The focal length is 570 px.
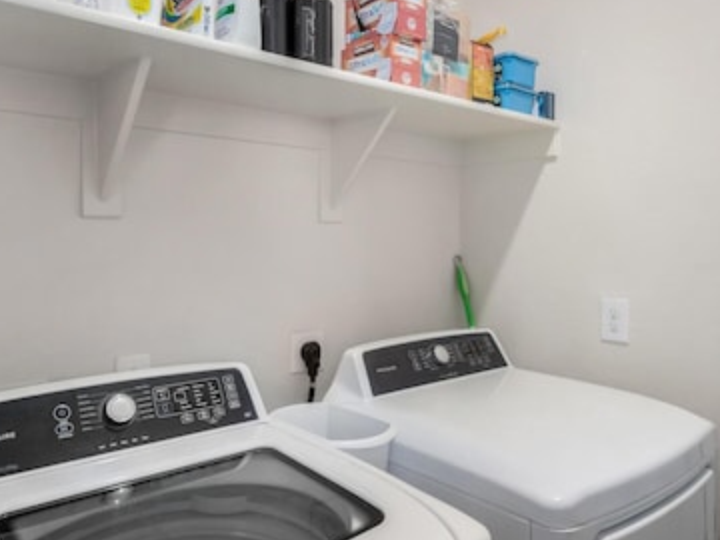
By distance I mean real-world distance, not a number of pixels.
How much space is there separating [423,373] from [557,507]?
2.10ft

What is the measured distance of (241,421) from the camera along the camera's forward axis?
118 centimetres

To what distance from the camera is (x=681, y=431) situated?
124 centimetres

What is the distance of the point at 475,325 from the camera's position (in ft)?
6.89

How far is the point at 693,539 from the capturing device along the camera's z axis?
1.20 meters

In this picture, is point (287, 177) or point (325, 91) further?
point (287, 177)

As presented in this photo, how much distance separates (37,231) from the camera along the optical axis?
1.19 metres

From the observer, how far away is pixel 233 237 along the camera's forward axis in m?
1.50

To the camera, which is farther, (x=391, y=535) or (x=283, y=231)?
(x=283, y=231)

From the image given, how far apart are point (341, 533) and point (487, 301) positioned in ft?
4.43

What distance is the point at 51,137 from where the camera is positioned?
3.92 feet

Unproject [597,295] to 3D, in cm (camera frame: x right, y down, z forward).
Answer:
(72, 7, 178)

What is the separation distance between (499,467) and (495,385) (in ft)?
1.79

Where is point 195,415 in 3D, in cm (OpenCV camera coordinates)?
(-33, 28, 114)

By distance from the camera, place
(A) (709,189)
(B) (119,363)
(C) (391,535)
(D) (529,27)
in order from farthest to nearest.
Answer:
(D) (529,27), (A) (709,189), (B) (119,363), (C) (391,535)

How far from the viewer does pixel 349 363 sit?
1479 mm

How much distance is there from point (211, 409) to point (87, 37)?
2.44ft

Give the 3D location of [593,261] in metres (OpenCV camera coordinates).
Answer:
(0.71, -0.03, 1.78)

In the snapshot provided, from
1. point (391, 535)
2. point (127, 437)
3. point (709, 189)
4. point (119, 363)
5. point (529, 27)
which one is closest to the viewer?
point (391, 535)

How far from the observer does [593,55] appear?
1751 mm

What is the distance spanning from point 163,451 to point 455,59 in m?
1.21

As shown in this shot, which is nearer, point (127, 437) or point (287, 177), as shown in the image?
point (127, 437)

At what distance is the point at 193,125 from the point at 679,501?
1335 millimetres
